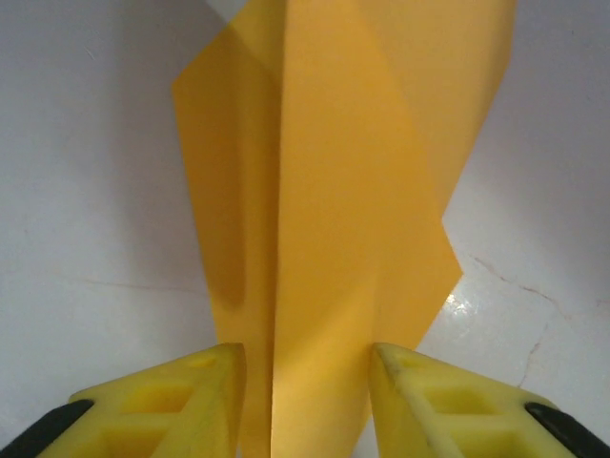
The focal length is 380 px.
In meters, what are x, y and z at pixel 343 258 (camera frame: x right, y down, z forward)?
(0.011, 0.008, 0.105)

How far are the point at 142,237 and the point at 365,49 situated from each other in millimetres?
92

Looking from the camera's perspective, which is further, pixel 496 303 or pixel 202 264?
pixel 496 303

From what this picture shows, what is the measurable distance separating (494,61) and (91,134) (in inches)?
6.09

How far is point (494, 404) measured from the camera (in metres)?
0.06

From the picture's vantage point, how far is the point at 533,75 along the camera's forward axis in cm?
16.2

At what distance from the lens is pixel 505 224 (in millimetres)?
138

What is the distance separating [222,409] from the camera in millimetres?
73

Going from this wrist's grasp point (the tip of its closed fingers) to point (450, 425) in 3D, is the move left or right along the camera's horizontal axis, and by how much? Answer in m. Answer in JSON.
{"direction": "right", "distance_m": 0.022}

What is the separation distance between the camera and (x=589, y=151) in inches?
6.27

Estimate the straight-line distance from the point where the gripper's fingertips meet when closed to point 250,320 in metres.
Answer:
0.02

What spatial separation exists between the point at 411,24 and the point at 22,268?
146mm

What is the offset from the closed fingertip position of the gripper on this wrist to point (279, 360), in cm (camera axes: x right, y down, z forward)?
(-0.7, 0.0, 0.1)

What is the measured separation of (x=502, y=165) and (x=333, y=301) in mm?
93

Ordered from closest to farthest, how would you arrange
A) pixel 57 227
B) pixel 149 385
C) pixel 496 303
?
pixel 149 385 < pixel 57 227 < pixel 496 303

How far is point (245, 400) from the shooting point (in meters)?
0.10

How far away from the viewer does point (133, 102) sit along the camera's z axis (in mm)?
113

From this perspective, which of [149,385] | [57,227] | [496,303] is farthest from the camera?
[496,303]

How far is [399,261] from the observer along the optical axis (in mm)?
116

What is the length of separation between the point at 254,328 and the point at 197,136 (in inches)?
2.35

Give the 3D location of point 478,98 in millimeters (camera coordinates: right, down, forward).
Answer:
(70, -52, 148)

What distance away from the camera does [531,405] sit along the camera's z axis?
63 mm

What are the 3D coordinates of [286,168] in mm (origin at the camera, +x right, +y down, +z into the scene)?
(-5, -17, 107)

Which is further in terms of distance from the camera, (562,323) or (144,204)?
(562,323)

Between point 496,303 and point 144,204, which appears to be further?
point 496,303

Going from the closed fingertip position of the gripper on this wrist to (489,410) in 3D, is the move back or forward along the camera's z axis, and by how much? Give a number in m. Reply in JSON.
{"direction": "back", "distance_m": 0.029}

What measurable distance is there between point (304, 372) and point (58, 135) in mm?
95
